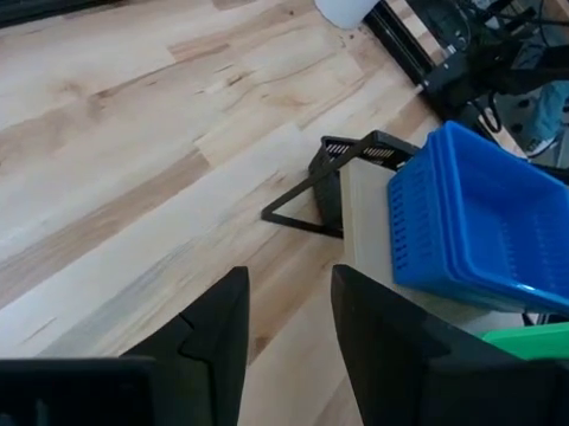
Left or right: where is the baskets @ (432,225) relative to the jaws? Right.
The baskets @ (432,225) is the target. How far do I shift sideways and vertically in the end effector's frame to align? Right by 109 mm / down by 38 mm.
